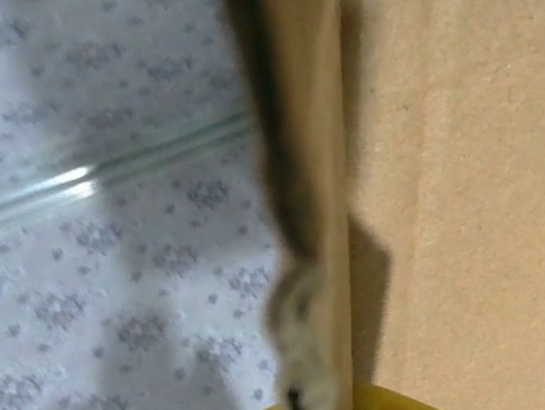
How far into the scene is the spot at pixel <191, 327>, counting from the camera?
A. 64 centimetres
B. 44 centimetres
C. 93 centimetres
A

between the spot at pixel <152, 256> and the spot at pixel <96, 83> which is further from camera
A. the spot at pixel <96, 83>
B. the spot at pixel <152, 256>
B

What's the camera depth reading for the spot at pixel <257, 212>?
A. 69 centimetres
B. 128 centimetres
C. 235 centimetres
A

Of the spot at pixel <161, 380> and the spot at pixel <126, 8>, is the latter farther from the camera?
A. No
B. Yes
A

